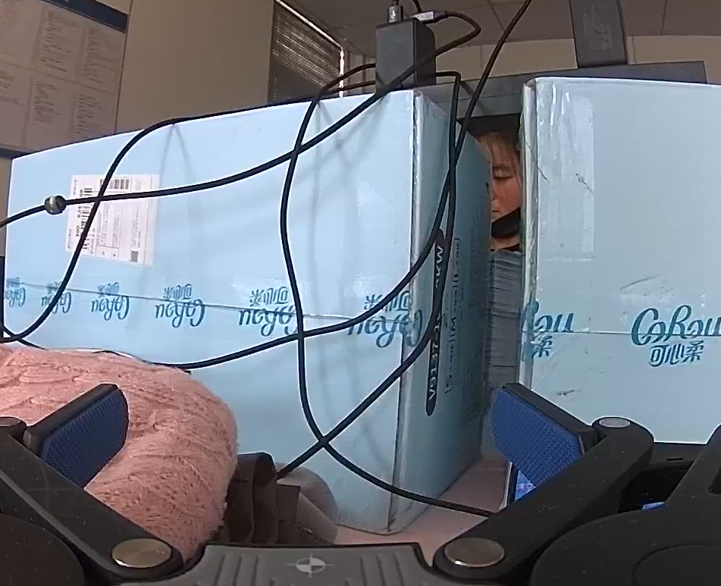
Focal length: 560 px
Looking at the point at x=416, y=459 and the point at x=139, y=114, the camera sits closer to the point at x=416, y=459.
Out of the point at x=238, y=491 and the point at x=368, y=299, the one further from the camera is the point at x=368, y=299.
The point at x=629, y=207 and the point at x=544, y=38 differ in depth, and the closer of them is the point at x=629, y=207.
